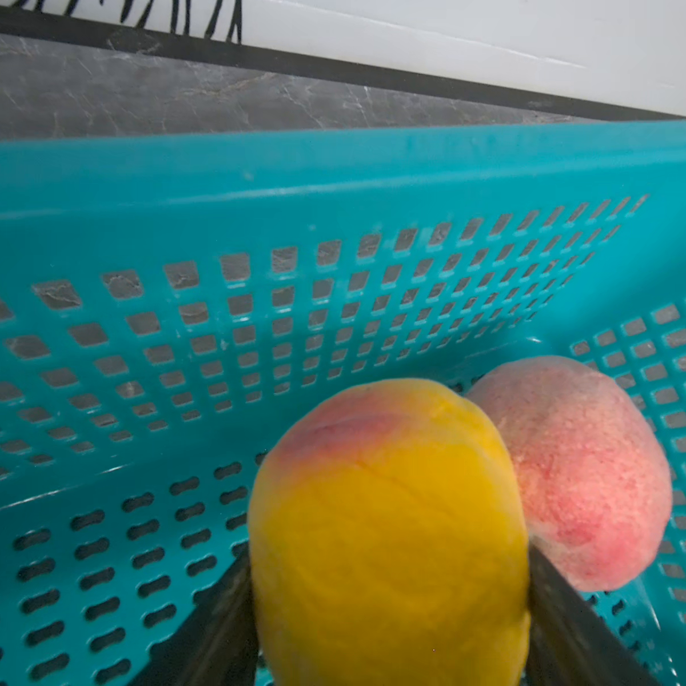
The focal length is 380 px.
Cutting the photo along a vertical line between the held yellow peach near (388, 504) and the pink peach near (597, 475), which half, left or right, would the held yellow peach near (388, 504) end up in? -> left
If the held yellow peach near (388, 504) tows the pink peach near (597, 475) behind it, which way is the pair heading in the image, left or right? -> left
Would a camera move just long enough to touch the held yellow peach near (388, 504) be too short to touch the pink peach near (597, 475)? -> yes
